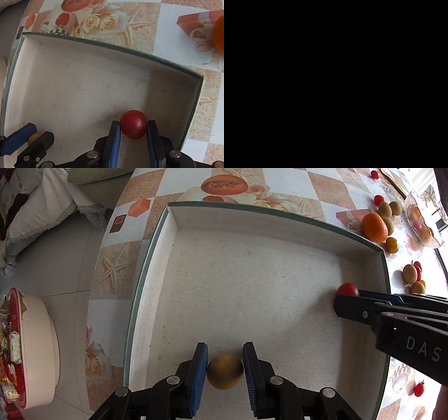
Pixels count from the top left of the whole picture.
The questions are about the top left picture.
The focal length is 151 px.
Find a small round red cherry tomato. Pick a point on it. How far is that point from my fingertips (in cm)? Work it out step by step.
Where the fingertips would meet: at (133, 129), depth ≈ 12.9 cm
Small round red cherry tomato: at (133, 124), depth ≈ 11.0 cm
Ahead = object depth − fingertip depth = 11.0 − 12.9 = -1.9 cm
Right of the fingertips ≈ -0.1 cm
Down from the fingertips ≈ -0.9 cm
Distance = √(ahead² + right² + down²) = √((-1.9)² + (-0.1)² + (-0.9)²) = 2.1 cm
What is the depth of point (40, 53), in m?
0.171
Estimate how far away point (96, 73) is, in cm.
14.5
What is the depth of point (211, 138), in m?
0.114
